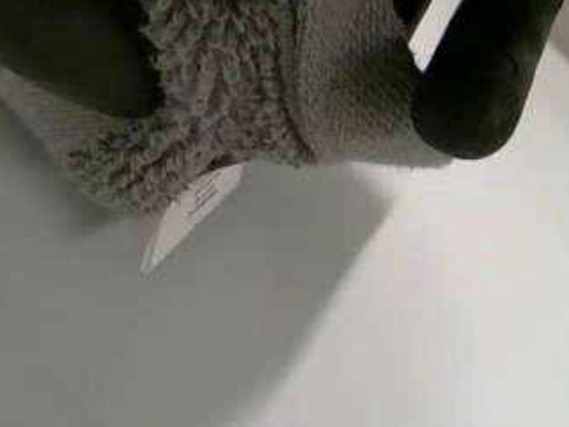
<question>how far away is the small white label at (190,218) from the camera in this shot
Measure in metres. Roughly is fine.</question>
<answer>0.16 m</answer>
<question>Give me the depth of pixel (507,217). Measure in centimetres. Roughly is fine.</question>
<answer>28 cm</answer>
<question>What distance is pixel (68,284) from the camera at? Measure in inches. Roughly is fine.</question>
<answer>5 in</answer>
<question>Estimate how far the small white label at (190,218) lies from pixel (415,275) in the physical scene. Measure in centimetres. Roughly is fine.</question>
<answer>8 cm</answer>
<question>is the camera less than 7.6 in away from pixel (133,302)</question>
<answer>Yes</answer>
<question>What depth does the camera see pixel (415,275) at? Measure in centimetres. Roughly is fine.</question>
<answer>22 cm</answer>
